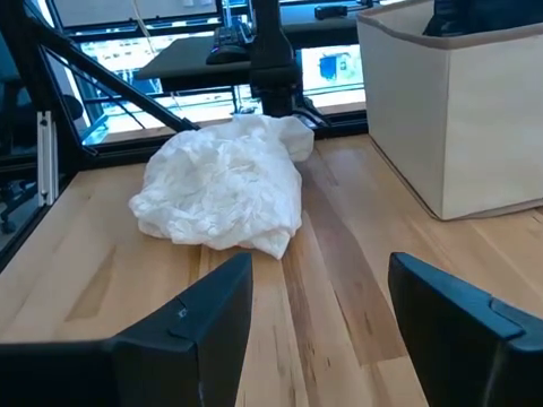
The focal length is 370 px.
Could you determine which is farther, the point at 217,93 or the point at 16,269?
the point at 217,93

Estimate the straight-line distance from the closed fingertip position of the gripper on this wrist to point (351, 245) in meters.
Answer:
0.31

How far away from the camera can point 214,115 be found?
0.87 metres

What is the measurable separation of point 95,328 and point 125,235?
149 millimetres

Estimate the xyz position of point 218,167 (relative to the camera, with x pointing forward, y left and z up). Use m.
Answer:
(0.414, 0.058, 0.040)

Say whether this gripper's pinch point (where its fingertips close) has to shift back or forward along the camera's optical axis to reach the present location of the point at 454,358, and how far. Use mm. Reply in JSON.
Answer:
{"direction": "back", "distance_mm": 38}

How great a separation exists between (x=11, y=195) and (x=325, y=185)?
114.06 inches

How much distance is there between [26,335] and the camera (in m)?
0.35

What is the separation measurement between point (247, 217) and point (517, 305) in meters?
0.27

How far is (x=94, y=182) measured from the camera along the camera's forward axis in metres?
0.62

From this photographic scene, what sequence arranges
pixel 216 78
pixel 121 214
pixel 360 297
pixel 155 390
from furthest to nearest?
1. pixel 216 78
2. pixel 121 214
3. pixel 360 297
4. pixel 155 390

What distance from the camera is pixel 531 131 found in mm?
364

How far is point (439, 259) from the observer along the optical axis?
36.7cm

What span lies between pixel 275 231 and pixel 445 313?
1.046ft

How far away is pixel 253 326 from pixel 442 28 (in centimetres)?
46.5

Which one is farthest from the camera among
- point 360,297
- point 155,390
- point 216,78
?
point 216,78

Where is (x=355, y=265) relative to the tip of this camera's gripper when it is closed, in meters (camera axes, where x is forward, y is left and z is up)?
(0.269, -0.070, -0.046)

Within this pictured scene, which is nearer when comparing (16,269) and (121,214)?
(16,269)

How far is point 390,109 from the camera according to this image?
0.50 meters

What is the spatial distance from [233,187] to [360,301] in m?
0.18

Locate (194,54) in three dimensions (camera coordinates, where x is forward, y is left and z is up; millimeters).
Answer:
(1182, 244, 473)

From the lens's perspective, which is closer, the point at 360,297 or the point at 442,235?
the point at 360,297

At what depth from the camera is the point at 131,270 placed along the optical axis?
415 millimetres

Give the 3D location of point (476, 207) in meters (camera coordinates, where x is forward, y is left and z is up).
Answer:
(0.403, -0.235, -0.005)

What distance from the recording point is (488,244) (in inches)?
14.77

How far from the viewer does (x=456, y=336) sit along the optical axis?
69 mm

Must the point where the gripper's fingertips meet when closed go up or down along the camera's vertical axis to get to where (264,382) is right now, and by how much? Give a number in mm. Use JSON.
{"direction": "down", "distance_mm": 119}
